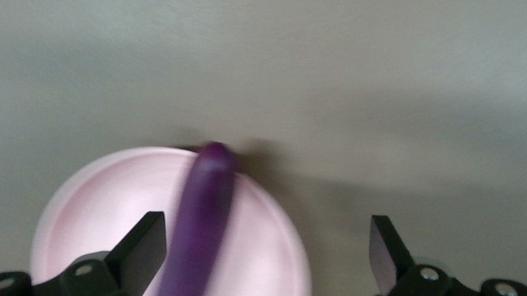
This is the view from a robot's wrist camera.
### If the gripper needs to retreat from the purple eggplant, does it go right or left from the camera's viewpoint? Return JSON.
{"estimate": "right"}

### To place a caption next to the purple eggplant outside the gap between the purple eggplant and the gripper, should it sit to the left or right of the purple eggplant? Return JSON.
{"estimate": "left"}

